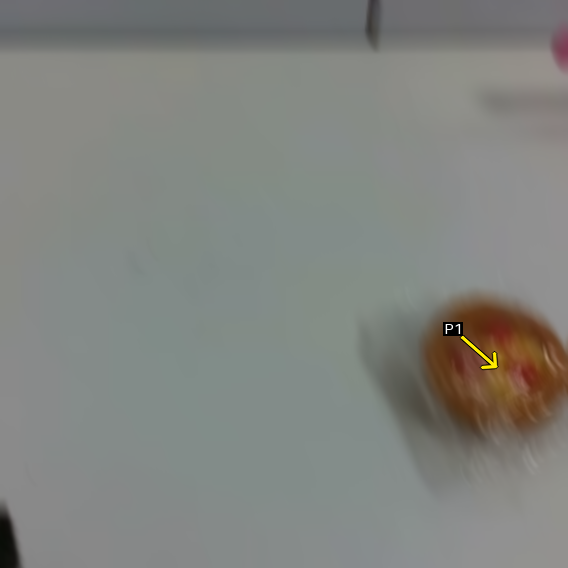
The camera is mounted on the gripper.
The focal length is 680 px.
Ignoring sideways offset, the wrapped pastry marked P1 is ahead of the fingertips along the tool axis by 235 mm.
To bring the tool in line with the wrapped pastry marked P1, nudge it right.
